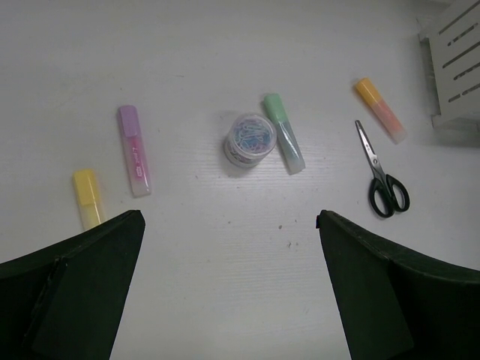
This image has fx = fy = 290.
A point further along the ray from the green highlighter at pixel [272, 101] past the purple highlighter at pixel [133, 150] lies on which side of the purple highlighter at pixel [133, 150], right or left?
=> Left.
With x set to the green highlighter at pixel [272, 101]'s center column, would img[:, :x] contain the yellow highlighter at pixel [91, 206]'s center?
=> Yes.
